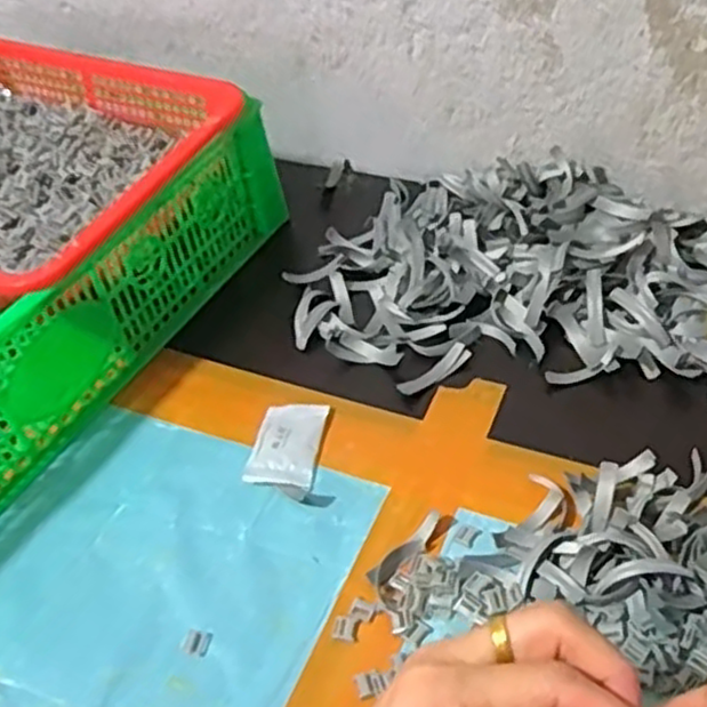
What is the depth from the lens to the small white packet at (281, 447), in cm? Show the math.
Edges: (317, 404), (297, 502)
Physical size parallel to the image plane ~ 6.1 cm
Size in the image = sqrt((317 - 297)**2 + (502 - 404)**2) = 100 px
Focal length ~ 810 px
Distance = focal length * physical size / size in the image = 810 * 6.1 / 100 = 49.4 cm
